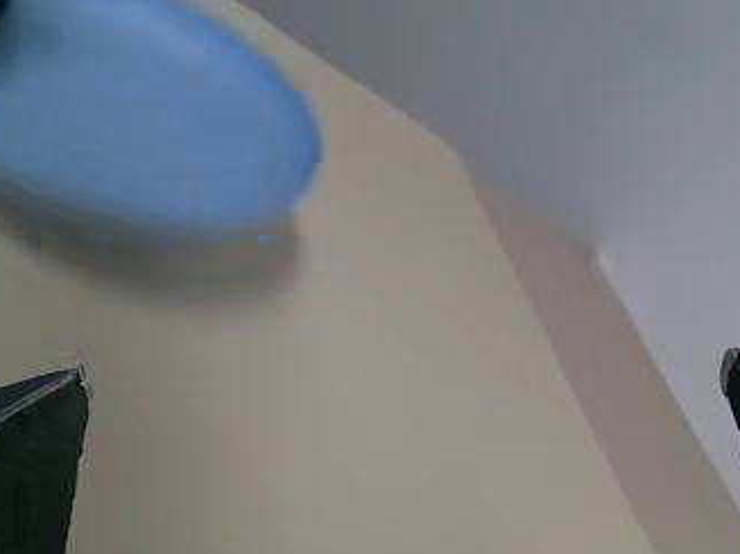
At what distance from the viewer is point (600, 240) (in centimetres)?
85.5

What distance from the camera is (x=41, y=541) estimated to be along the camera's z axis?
0.266ft

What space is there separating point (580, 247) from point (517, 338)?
30.4 cm

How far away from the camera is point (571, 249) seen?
33.28 inches

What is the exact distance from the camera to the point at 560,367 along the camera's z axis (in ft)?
1.985

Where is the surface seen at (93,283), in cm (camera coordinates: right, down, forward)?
(-10.0, 0.3, 32.0)

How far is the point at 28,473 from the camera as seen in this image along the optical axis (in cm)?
8.0

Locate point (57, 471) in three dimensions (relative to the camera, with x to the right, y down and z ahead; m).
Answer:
(-0.032, 0.020, 0.088)

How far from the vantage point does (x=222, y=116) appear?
446mm

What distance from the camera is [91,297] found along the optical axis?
12.34 inches

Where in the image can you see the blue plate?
[93, 107]

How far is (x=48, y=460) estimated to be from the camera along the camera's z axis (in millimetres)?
86
